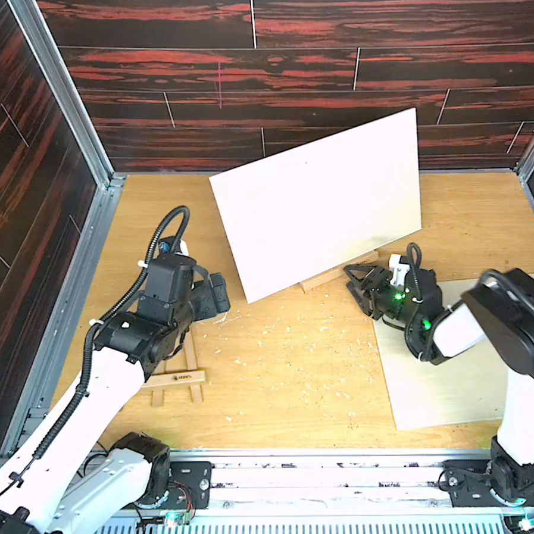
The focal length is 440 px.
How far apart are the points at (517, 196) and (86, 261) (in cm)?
112.7
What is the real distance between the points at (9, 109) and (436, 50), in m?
0.886
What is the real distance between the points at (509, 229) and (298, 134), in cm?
58.4
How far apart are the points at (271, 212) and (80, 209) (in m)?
0.603
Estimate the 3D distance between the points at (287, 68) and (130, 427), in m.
0.797
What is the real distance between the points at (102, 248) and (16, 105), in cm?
37.3
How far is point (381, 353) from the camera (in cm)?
89.9
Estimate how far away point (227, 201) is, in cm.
79.6
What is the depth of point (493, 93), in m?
1.041
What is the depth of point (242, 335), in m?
0.927
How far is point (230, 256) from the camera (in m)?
0.859
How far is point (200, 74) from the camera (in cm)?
99.1
